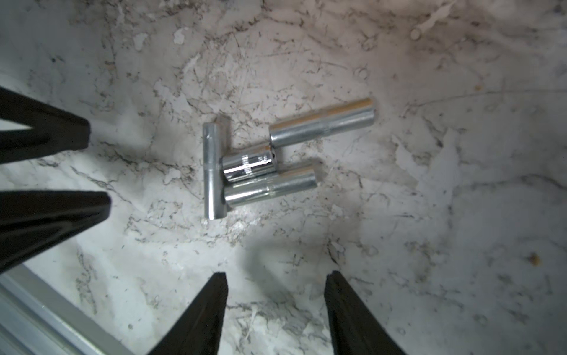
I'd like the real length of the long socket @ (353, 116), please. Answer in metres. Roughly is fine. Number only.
0.05
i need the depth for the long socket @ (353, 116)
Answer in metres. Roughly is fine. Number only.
0.09
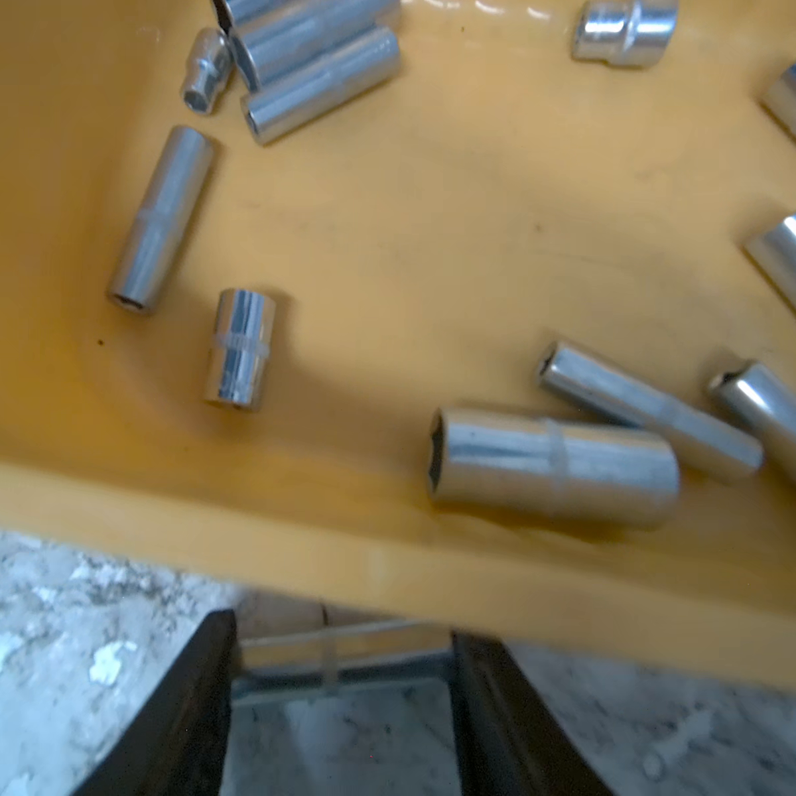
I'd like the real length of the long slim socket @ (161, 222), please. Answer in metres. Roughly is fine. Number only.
0.05
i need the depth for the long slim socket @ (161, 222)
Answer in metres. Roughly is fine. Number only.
0.11
